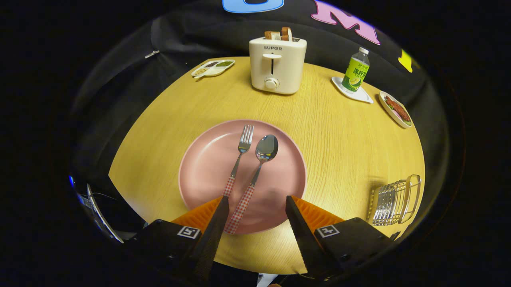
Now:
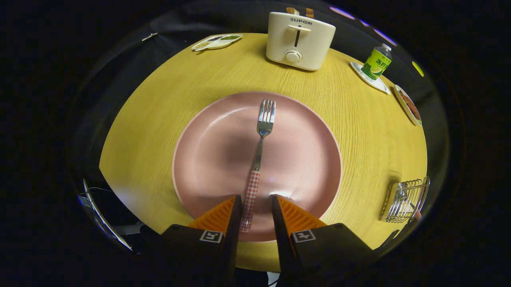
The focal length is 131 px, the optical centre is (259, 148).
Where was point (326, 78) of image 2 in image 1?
[304, 99]
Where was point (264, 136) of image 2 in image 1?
[244, 154]
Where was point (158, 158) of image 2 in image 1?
[166, 170]
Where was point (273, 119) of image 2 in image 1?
[250, 140]
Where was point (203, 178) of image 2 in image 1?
[200, 185]
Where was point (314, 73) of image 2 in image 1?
[293, 96]
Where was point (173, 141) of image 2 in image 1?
[178, 158]
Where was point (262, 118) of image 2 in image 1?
[242, 140]
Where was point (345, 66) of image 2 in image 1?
[325, 82]
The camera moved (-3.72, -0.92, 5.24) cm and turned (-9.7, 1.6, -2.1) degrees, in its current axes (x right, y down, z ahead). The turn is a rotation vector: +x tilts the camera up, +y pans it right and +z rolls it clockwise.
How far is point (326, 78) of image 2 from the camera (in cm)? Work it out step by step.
Match in image 1: (304, 99)
Lens distortion: too large to triangulate
Estimated depth ≈ 22.3 cm
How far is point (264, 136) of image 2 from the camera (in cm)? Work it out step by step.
Match in image 1: (244, 154)
Lens distortion: small
Corrected for the turn = (244, 154) rotated by (9.7, -1.6, 2.1) degrees = (240, 131)
Disparity in x = 240 - 264 = -24 px
Pixels from centre = 240 - 259 = -19 px
Depth = (focal length * move right - pixels from centre * move ahead) / disparity = (131 * (-3.72) - (-19) * 5.24) / (-24) = (-487.32 - (-99.56)) / (-24) = -387.76 / (-24) = 16.2 cm
